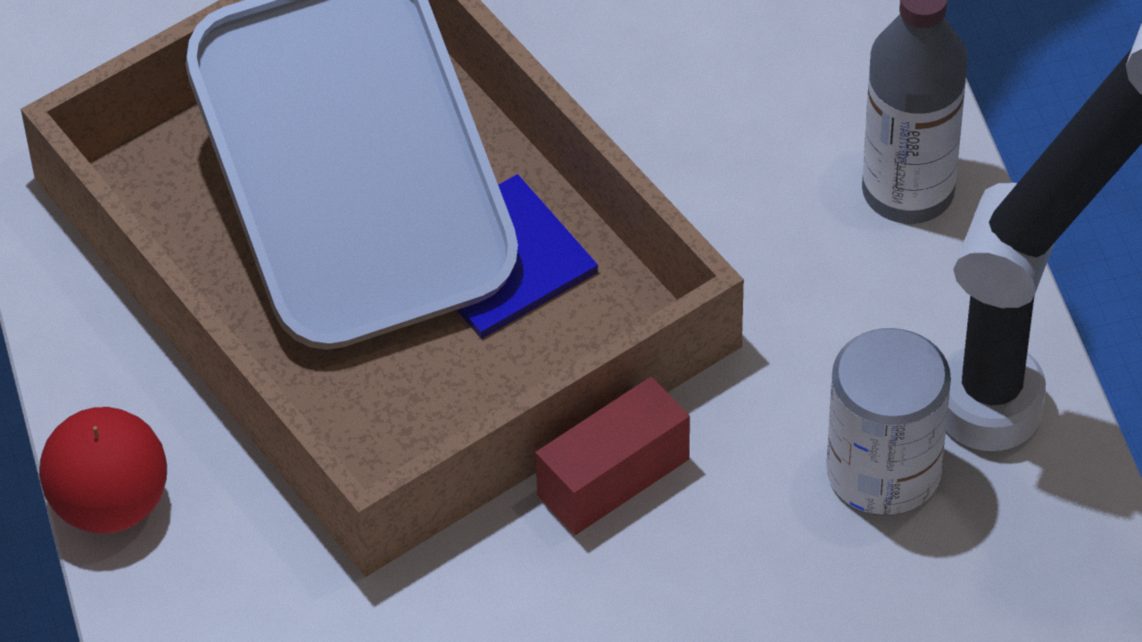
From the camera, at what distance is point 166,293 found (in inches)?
105.21

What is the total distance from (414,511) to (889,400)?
1.008 ft

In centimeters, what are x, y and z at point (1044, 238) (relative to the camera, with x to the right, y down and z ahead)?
(28.5, -5.0, 248.8)

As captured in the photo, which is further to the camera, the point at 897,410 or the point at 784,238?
the point at 784,238

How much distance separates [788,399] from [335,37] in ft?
1.275

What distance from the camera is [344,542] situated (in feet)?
8.575

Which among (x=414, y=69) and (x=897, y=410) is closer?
(x=897, y=410)

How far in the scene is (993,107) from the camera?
3753mm

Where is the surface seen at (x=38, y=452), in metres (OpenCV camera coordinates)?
(-0.345, 0.085, 2.674)

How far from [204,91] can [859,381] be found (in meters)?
0.487

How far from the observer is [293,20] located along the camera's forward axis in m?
2.753

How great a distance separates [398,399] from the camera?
8.826 feet

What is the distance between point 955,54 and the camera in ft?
8.726

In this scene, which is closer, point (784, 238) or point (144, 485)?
point (144, 485)

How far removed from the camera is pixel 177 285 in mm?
2658

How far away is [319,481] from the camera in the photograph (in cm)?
259.2

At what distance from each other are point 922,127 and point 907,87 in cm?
3.9
